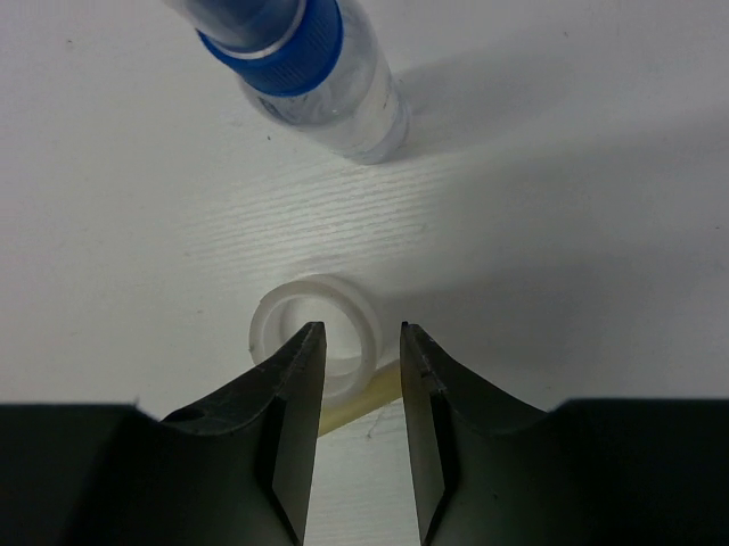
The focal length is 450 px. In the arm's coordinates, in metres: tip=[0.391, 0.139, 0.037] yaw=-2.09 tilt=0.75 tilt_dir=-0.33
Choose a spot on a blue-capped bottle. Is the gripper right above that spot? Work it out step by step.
Blue-capped bottle: pixel (308, 59)
Spot straight below the gripper: (376, 313)
Offset right in the picture: about 0.004 m
Offset up in the picture: about 0.066 m
Picture right, in the arm's axes = (cos(yaw), sin(yaw)) = (cos(-2.09), sin(-2.09)) = (-0.496, -0.868)
Picture up, in the arm's axes = (-sin(yaw), cos(yaw)) = (0.868, -0.496)
Move = offset right * picture right + offset up * picture up = 0.004 * (-0.496, -0.868) + 0.066 * (0.868, -0.496) = (0.055, -0.036) m
Target = tip + move = (0.391, 0.139) + (0.055, -0.036) = (0.446, 0.103) m
Length of the move = sqrt(0.055^2 + (-0.036)^2) = 0.066 m
Lined up (within 0.02 m)? 0.066 >= 0.02, so no
